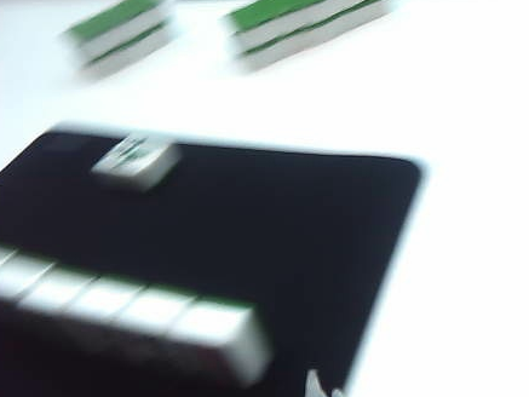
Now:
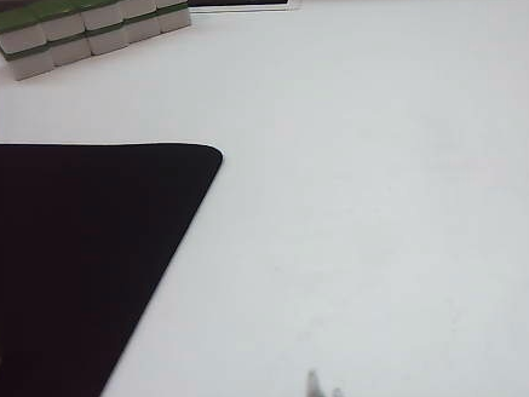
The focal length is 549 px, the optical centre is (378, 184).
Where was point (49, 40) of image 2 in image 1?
[277, 35]
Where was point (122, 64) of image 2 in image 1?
[336, 56]
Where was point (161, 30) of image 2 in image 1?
[367, 18]
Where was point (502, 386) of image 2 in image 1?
out of view
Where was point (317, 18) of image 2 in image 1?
[516, 3]
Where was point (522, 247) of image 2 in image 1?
out of view
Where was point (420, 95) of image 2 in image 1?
out of view
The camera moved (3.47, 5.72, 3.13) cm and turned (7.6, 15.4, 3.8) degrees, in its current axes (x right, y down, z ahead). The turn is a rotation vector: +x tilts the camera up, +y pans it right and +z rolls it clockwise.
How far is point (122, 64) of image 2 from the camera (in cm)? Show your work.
Same point in image 1: (336, 56)
Lens distortion: small
Corrected for the turn = (336, 56) rotated by (-7.6, -15.4, -3.8) degrees = (177, 134)
Parallax in y = 134 - 64 = 70 px
Pixels from centre = 134 - 184 = -50 px
Depth = (focal length × move down - pixels from centre × move ahead) / parallax = (549 × 5.72 - (-50) × 3.13) / 70 = (3140.28 - (-156.5)) / 70 = 3296.78 / 70 = 47.1 cm
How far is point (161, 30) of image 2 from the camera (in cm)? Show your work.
Same point in image 1: (367, 18)
Lens distortion: small
Corrected for the turn = (367, 18) rotated by (-7.6, -15.4, -3.8) degrees = (209, 96)
Parallax in y = 96 - 30 = 66 px
Pixels from centre = 96 - 184 = -88 px
Depth = (focal length × move down - pixels from centre × move ahead) / parallax = (549 × 5.72 - (-88) × 3.13) / 66 = (3140.28 - (-275.44)) / 66 = 3415.72 / 66 = 51.8 cm
